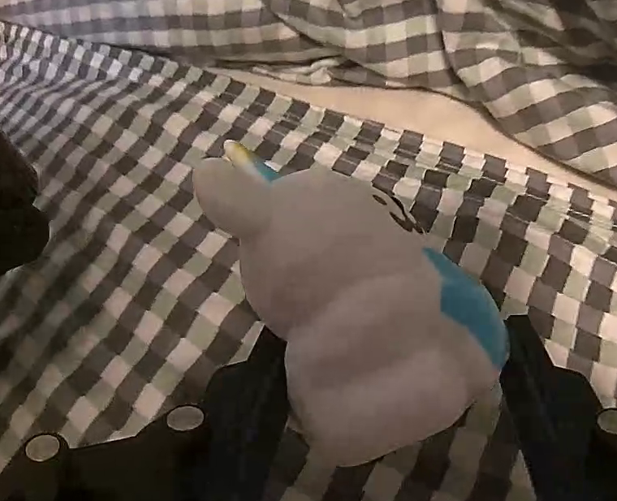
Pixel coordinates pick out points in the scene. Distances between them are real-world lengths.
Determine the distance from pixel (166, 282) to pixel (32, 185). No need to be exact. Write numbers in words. Six centimetres
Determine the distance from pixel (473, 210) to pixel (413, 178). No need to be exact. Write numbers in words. Three centimetres
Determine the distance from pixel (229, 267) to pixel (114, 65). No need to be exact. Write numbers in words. Sixteen centimetres
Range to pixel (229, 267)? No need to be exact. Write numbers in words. Eighteen centimetres
